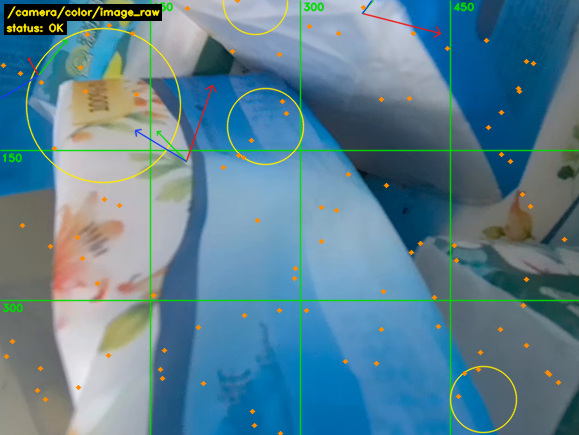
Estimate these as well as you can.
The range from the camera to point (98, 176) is 0.095 m.
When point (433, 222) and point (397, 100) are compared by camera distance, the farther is point (433, 222).
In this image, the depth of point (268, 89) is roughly 0.121 m.
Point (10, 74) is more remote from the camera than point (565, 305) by 0.043 m.
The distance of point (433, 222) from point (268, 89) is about 0.058 m.
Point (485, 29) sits 0.106 m from the camera.
